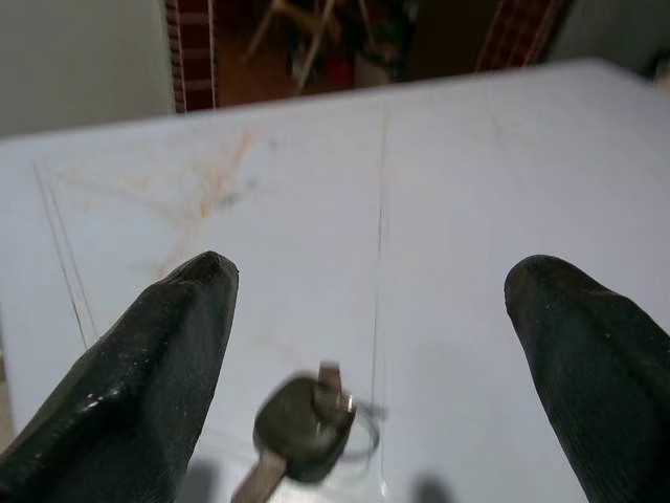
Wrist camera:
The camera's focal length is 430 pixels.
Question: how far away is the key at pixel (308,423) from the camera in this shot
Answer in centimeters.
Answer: 15.5

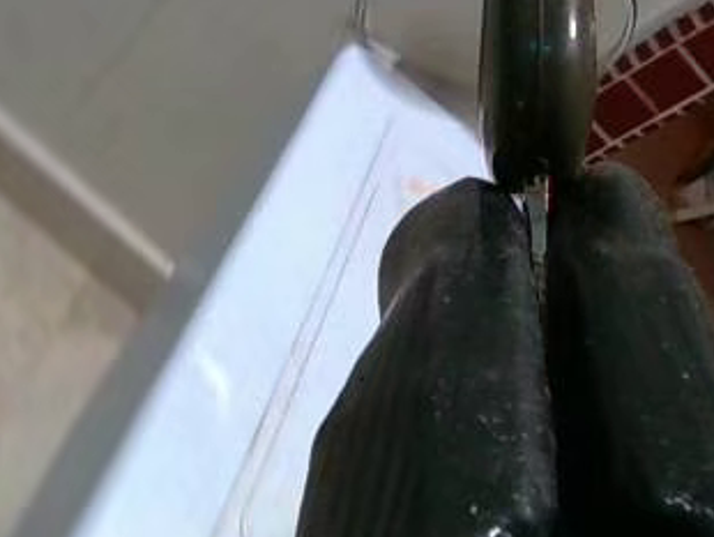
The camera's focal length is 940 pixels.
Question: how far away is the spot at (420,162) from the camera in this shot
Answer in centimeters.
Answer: 32.4

